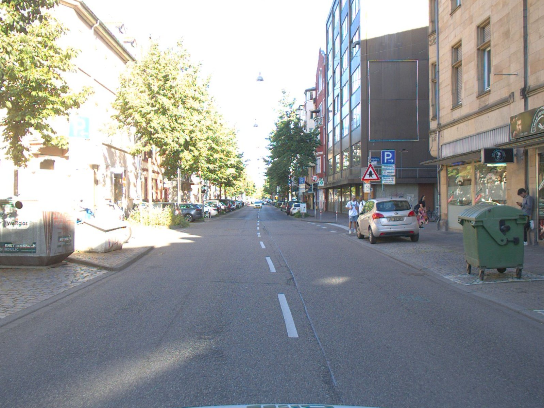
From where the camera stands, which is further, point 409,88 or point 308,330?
point 409,88

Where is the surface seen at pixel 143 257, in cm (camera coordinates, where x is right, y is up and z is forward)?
(-363, -143, 1540)

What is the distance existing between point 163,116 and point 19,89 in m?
16.6

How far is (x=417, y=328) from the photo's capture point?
678cm

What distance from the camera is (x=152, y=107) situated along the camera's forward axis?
113 ft

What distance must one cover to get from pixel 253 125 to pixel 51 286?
124 feet

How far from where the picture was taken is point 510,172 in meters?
18.6

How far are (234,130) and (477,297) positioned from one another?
52320mm

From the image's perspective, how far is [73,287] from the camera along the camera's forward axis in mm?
9814

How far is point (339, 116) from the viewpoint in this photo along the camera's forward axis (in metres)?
57.8

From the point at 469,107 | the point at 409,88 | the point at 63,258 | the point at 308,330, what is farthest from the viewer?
the point at 409,88

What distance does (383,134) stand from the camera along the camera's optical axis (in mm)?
45739

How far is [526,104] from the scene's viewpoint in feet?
56.8

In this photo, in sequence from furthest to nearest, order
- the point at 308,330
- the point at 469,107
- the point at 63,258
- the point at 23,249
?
the point at 469,107 > the point at 63,258 > the point at 23,249 > the point at 308,330

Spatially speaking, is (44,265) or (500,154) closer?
(44,265)

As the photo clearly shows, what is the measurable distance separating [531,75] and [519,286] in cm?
948

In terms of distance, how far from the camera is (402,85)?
45.7 metres

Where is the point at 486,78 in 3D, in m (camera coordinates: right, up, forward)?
(8.17, 4.57, 21.09)

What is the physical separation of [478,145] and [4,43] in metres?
17.3

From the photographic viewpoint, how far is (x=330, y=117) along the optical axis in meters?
75.8

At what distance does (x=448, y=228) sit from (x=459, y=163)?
3006mm

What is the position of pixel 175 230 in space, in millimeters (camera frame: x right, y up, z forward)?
(-5124, -1314, 29033)

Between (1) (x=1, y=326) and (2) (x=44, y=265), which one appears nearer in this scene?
(1) (x=1, y=326)
